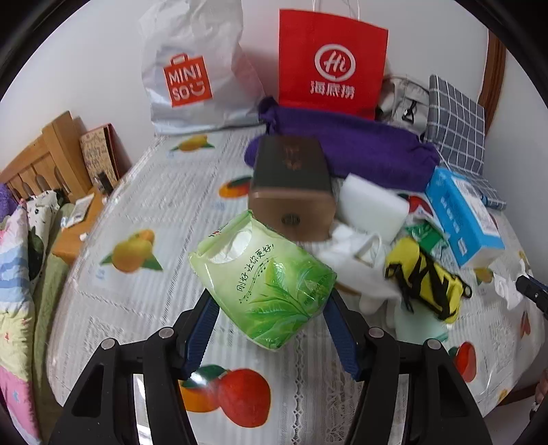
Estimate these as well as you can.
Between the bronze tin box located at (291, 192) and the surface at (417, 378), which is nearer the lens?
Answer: surface at (417, 378)
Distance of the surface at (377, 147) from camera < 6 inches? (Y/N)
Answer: N
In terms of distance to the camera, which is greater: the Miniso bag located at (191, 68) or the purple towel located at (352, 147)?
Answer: purple towel
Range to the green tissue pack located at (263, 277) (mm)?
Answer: 93
